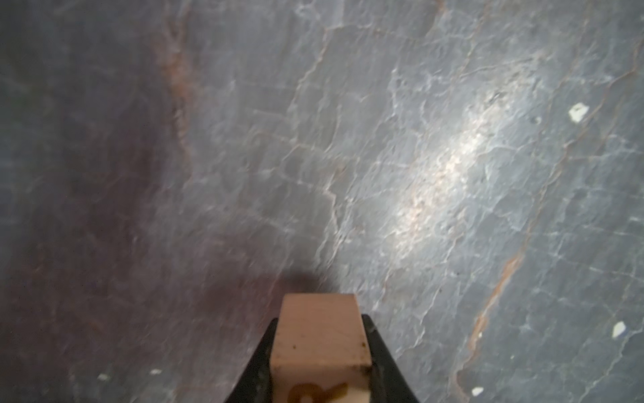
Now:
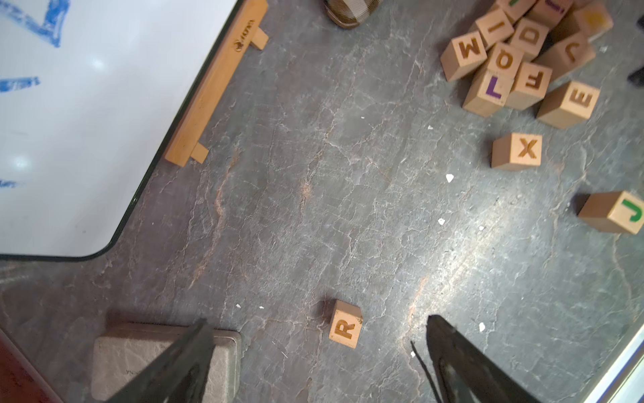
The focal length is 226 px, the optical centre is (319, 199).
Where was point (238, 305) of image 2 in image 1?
[104, 376]
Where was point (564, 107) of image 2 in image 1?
out of view
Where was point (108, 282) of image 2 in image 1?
out of view
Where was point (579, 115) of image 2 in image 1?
out of view
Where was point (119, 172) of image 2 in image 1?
out of view
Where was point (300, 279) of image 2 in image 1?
[226, 308]
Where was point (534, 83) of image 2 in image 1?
out of view
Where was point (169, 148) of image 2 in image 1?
out of view
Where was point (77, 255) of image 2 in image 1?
out of view
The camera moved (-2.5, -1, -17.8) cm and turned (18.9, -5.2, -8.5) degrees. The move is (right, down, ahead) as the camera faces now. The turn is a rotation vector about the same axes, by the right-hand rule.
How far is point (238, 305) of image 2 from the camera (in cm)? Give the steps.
Same point in image 1: (104, 376)
Lens distortion: small, but non-square pixels can throw off triangulation
Depth by eye ≈ 28.0 cm
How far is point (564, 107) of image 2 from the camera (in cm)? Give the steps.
Same point in image 1: out of view, so can't triangulate
Depth by eye ≈ 23.3 cm
